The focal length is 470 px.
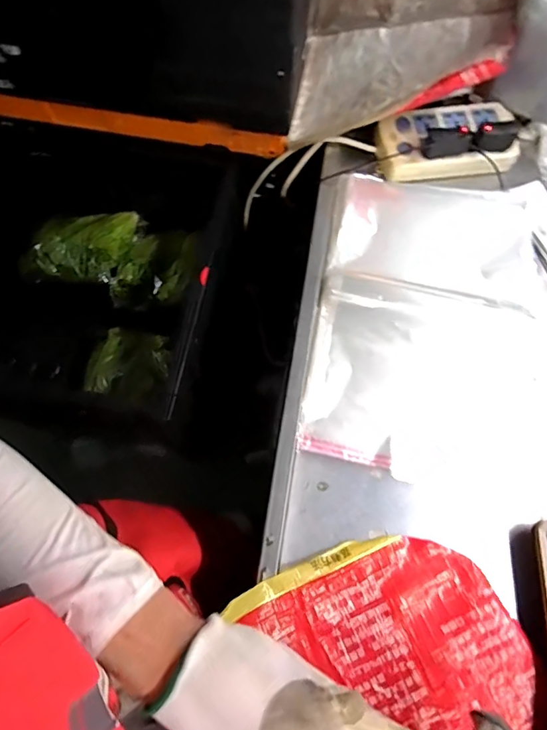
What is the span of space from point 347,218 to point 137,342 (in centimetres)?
36.5

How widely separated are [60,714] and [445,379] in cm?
49.7

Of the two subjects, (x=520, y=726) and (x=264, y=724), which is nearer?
(x=264, y=724)

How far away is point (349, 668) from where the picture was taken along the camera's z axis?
459 mm

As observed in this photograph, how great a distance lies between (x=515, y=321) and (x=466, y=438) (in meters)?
0.17

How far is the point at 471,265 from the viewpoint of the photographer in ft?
2.06

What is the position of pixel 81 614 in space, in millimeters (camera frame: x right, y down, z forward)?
(-114, 149, 273)

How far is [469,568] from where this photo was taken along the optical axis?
0.50 metres

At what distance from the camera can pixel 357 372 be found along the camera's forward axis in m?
0.57

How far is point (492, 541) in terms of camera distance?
0.51 metres

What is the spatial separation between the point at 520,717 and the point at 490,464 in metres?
0.24

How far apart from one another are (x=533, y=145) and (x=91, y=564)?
2.567 ft

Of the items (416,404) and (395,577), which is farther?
(416,404)

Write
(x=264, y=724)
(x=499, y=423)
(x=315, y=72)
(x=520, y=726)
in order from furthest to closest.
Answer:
(x=315, y=72)
(x=499, y=423)
(x=520, y=726)
(x=264, y=724)

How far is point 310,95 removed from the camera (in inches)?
28.28

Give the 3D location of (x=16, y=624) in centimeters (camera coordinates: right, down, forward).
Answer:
(-11.6, 11.7, 20.5)

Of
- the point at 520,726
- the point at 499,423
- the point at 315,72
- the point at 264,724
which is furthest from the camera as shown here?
the point at 315,72

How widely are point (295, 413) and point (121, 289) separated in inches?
17.09

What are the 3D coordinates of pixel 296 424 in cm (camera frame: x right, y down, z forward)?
(2.6, 6.8, 53.8)

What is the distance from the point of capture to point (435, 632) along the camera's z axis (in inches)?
18.75

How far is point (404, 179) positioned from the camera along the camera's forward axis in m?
0.67

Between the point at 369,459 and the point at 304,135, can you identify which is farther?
the point at 304,135

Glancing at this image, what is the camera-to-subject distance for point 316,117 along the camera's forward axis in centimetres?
69.4
